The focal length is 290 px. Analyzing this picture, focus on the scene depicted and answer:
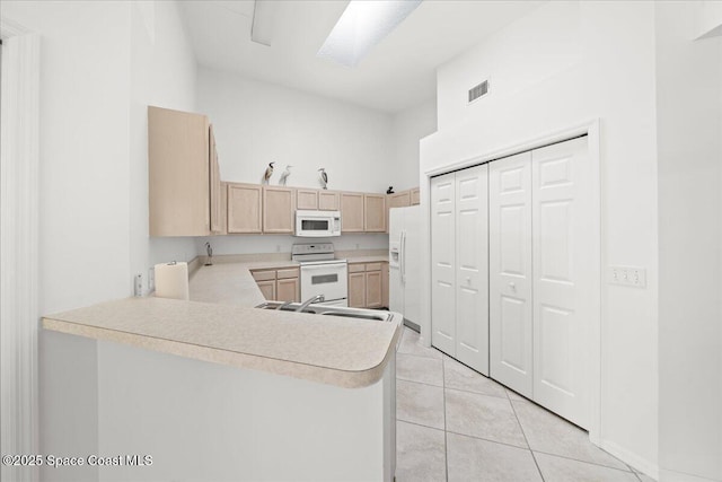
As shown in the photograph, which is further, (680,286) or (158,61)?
(158,61)

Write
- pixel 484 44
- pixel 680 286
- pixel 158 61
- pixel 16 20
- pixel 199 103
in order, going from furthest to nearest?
pixel 199 103 > pixel 484 44 > pixel 158 61 > pixel 680 286 > pixel 16 20

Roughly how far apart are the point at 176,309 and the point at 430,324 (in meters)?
2.91

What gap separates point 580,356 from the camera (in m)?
1.96

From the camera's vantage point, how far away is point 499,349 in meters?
2.60

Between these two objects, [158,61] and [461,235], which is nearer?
[158,61]

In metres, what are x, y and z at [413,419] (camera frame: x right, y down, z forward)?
(0.38, 1.31, 2.09)

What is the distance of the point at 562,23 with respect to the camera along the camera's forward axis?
2.49 metres

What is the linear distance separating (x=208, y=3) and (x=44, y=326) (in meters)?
3.14

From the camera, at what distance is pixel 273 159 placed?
183 inches

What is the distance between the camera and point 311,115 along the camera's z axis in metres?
4.91

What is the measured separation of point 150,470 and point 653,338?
96.1 inches

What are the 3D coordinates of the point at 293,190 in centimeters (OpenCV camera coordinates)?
(-106, -80, 449)

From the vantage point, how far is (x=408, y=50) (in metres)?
3.46

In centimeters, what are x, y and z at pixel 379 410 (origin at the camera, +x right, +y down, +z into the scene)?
(5, 48, 81)

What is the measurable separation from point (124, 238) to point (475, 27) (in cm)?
364

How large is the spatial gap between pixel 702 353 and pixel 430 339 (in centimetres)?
228

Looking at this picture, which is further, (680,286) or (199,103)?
(199,103)

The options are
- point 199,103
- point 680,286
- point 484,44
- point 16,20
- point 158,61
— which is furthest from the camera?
point 199,103

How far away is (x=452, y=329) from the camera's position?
3.14 meters

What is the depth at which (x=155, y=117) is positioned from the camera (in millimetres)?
1642

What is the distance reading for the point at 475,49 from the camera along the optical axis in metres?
3.30

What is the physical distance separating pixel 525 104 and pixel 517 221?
94 cm
